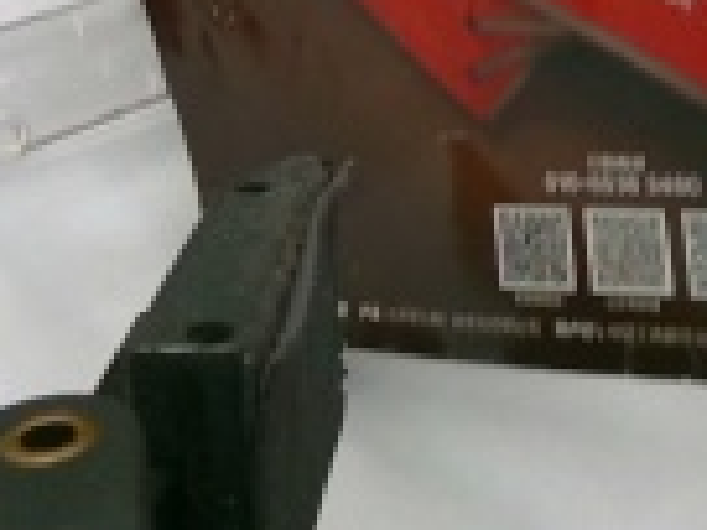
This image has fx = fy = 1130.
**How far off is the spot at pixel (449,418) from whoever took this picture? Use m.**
0.267

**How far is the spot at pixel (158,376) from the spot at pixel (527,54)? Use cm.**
14.4

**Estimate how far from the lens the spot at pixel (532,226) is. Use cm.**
22.1

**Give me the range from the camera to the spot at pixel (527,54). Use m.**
0.204

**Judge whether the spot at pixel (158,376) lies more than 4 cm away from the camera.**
yes

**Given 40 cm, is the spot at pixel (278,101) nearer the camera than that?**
yes

